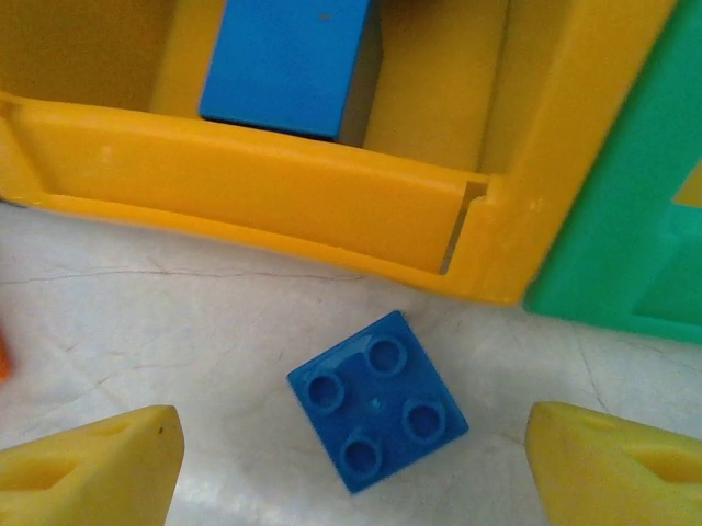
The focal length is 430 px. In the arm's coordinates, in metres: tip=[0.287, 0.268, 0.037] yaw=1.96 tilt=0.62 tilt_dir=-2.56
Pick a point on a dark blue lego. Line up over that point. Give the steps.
Dark blue lego: pixel (381, 410)
Spot straight below the gripper: (356, 421)
Gap right in the image ≈ 0.006 m
Gap up in the image ≈ 0.003 m
Image right, in the arm's axes = (cos(yaw), sin(yaw)) = (cos(1.96), sin(1.96)) = (-0.379, 0.925)
Image up, in the arm's axes = (-sin(yaw), cos(yaw)) = (-0.925, -0.379)
Move = gap right × image right + gap up × image up = 0.006 × (-0.379, 0.925) + 0.003 × (-0.925, -0.379) = (-0.005, 0.004) m
New position = tip + move = (0.287, 0.268) + (-0.005, 0.004) = (0.282, 0.272) m
Distance to move = √((-0.005)² + 0.004²) = 0.006 m
Lined up already (within 0.02 m)? 0.006 < 0.02, so yes
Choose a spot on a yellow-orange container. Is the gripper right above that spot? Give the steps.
Yellow-orange container: pixel (476, 143)
Spot straight below the gripper: (356, 421)
Gap right in the image ≈ 0.032 m
Gap up in the image ≈ 0.070 m
Image right, in the arm's axes = (cos(yaw), sin(yaw)) = (cos(1.96), sin(1.96)) = (-0.379, 0.925)
Image up, in the arm's axes = (-sin(yaw), cos(yaw)) = (-0.925, -0.379)
Move = gap right × image right + gap up × image up = 0.032 × (-0.379, 0.925) + 0.070 × (-0.925, -0.379) = (-0.077, 0.003) m
New position = tip + move = (0.287, 0.268) + (-0.077, 0.003) = (0.210, 0.271) m
Distance to move = √((-0.077)² + 0.003²) = 0.077 m
Lined up (within 0.02 m)? 0.077 ≥ 0.02, so no
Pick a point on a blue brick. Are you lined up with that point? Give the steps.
Blue brick: pixel (296, 65)
Spot straight below the gripper: (356, 421)
Gap right in the image ≈ -0.009 m
Gap up in the image ≈ 0.076 m
Image right, in the arm's axes = (cos(yaw), sin(yaw)) = (cos(1.96), sin(1.96)) = (-0.379, 0.925)
Image up, in the arm's axes = (-sin(yaw), cos(yaw)) = (-0.925, -0.379)
Move = gap right × image right + gap up × image up = -0.009 × (-0.379, 0.925) + 0.076 × (-0.925, -0.379) = (-0.067, -0.037) m
New position = tip + move = (0.287, 0.268) + (-0.067, -0.037) = (0.220, 0.231) m
Distance to move = √((-0.067)² + (-0.037)²) = 0.077 m
Lined up (within 0.02 m)? 0.077 ≥ 0.02, so no
